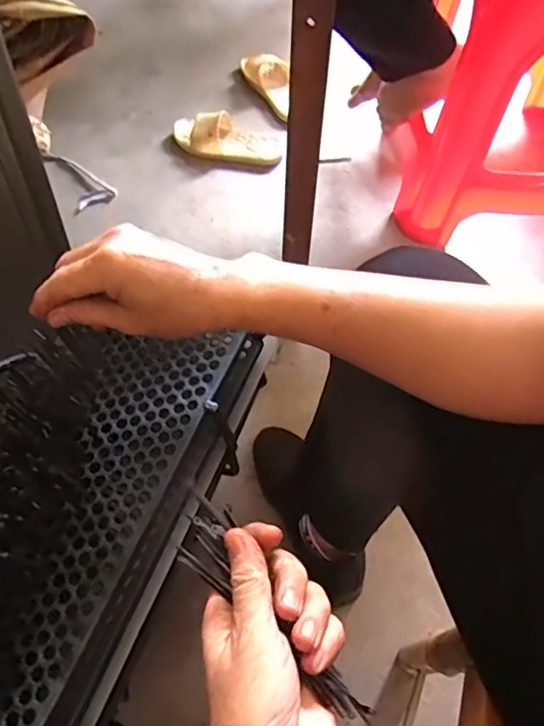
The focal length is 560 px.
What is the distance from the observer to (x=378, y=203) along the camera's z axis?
3.656ft

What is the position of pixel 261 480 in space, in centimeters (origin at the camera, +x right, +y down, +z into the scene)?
(-1.5, 17.0, 80.8)

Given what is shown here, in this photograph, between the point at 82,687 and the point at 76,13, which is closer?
the point at 82,687

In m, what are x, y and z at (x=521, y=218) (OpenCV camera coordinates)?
(0.456, -0.264, 1.028)

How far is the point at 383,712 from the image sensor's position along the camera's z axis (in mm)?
667

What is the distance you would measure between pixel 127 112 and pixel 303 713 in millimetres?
1247

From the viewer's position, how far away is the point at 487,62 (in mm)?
863

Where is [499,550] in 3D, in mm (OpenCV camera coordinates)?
(176, 145, 435)

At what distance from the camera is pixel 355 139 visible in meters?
1.220

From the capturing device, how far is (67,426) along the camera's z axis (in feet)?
1.300

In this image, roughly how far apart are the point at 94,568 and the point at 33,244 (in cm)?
35.1

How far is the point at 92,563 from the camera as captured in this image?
1.134 ft

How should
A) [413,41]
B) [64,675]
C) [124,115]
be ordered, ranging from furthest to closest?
1. [124,115]
2. [413,41]
3. [64,675]

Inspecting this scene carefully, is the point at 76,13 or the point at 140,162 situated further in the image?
the point at 140,162

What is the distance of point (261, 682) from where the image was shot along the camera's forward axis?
26.3 centimetres

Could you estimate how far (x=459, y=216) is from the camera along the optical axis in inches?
40.00

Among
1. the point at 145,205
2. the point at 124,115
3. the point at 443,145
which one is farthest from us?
the point at 124,115

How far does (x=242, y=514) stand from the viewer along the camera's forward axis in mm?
793

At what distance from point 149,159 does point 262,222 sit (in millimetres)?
282

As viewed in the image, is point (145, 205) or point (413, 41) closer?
point (413, 41)

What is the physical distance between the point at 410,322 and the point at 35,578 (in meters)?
0.277

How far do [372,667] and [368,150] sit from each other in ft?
3.247

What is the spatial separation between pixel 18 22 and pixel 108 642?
103.6 centimetres
